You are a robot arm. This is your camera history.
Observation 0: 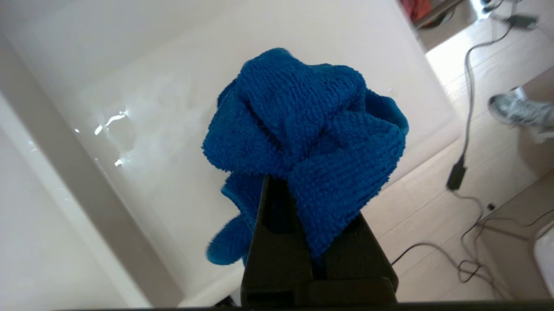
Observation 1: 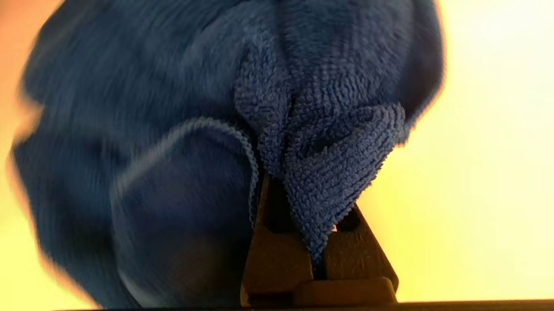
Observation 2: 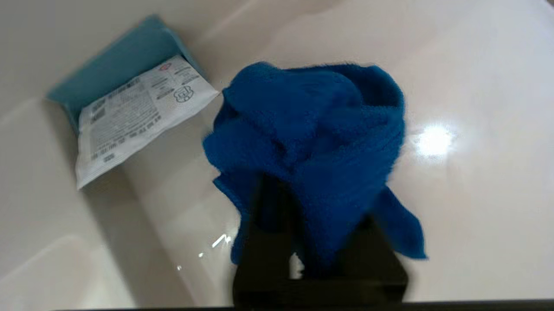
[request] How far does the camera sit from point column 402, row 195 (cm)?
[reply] The photo places point column 402, row 195 at a depth of 21.7cm.
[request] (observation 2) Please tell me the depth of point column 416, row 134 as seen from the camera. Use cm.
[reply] Seen from the camera, point column 416, row 134 lies at a depth of 22.1cm.
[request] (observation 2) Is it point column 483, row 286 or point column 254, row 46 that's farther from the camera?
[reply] Checking point column 483, row 286 against point column 254, row 46, the farther from the camera turns out to be point column 254, row 46.
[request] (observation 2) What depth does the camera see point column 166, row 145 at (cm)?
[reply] Along the camera's viewing axis, point column 166, row 145 is 26.2cm out.
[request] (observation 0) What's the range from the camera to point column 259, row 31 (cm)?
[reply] The photo places point column 259, row 31 at a depth of 30.3cm.
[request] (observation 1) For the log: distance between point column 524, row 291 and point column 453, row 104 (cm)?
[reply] A straight line from point column 524, row 291 to point column 453, row 104 would be 9.1cm long.
